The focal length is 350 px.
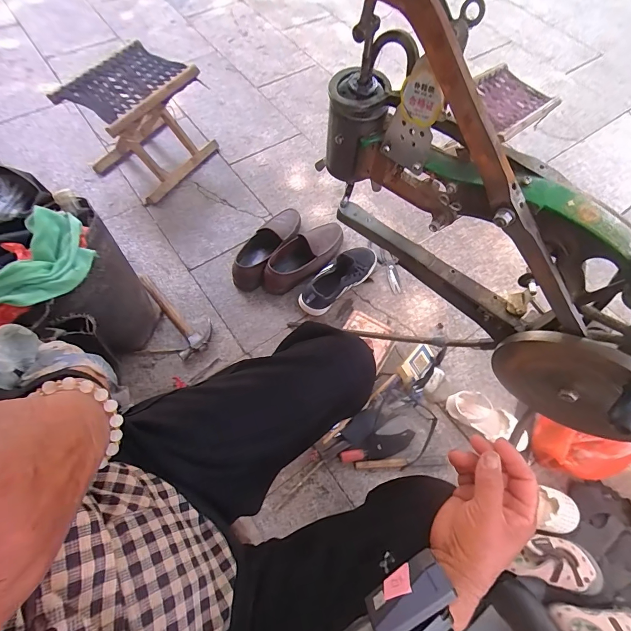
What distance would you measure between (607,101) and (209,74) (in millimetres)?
1746

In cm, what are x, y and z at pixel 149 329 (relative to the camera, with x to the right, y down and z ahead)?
(-41.2, 3.5, 87.6)

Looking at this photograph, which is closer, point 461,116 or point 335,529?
point 461,116

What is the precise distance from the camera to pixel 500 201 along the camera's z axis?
28.9cm

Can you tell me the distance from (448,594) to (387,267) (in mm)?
818

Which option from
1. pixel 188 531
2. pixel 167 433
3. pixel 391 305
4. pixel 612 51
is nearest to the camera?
pixel 188 531

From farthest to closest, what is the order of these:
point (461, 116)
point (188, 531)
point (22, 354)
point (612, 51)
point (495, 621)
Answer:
point (612, 51), point (495, 621), point (188, 531), point (22, 354), point (461, 116)

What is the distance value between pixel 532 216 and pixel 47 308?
2.454 ft

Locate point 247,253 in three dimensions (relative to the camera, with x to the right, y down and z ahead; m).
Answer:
(-0.185, -0.168, 0.956)

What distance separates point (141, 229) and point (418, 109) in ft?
3.31

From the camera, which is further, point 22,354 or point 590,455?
point 590,455

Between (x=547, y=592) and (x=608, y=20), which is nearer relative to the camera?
(x=547, y=592)

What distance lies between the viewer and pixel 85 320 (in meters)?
0.66

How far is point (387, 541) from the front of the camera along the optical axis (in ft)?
1.14

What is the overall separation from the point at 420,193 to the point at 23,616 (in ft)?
1.43

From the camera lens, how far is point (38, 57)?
1.60 meters

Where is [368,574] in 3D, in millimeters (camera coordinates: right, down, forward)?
(48, 235, 321)

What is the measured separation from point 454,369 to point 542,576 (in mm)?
412

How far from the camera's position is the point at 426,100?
286mm

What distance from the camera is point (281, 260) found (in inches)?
37.50

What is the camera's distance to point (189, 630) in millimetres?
285

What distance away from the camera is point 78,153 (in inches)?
49.94

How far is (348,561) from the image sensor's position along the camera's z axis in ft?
1.14
